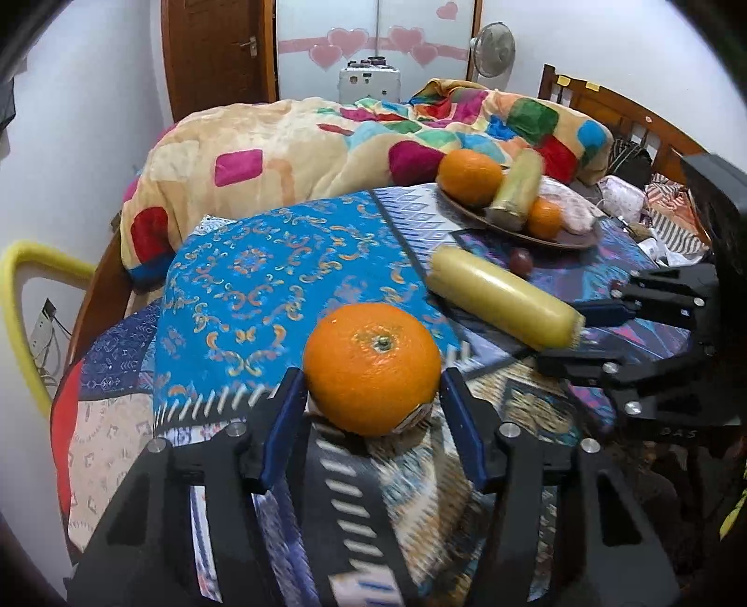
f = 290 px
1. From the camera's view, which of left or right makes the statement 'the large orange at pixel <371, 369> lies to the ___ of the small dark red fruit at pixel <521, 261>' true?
left
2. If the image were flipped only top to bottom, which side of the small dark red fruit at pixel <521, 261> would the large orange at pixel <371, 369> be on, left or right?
left
